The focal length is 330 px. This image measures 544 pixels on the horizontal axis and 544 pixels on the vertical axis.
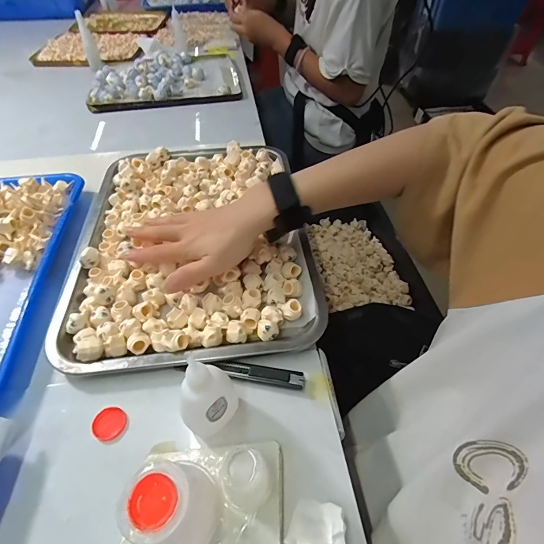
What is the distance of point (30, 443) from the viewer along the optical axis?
10.46 inches

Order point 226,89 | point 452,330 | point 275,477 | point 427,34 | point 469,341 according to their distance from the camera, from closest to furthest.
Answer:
point 275,477, point 469,341, point 452,330, point 226,89, point 427,34

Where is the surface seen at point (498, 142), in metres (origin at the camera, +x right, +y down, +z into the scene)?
(0.174, -0.100, 0.256)

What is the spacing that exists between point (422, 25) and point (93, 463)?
242.9cm

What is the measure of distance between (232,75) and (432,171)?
24.17 inches

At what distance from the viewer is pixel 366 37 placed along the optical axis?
701 millimetres

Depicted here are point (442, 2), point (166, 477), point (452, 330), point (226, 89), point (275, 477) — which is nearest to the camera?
point (166, 477)

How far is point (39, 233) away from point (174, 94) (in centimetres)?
42.4

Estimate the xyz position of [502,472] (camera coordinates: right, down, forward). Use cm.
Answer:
(14.0, 12.1, 20.2)

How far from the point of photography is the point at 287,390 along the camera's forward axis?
290 mm

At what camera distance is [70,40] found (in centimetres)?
83.3

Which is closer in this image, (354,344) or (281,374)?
(281,374)

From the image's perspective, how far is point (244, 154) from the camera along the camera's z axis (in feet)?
1.57

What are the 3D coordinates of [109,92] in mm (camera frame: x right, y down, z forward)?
(-313, -347, 644)

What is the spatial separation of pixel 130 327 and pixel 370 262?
18.26 inches

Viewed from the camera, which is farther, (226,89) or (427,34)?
(427,34)

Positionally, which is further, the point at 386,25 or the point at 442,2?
the point at 442,2

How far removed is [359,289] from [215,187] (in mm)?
325

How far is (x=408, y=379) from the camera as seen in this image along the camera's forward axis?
32.8 centimetres

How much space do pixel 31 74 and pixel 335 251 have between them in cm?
80.2

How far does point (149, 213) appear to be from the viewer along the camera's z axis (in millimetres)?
418

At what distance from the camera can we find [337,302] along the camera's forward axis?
60.9 cm

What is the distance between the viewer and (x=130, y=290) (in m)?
0.34
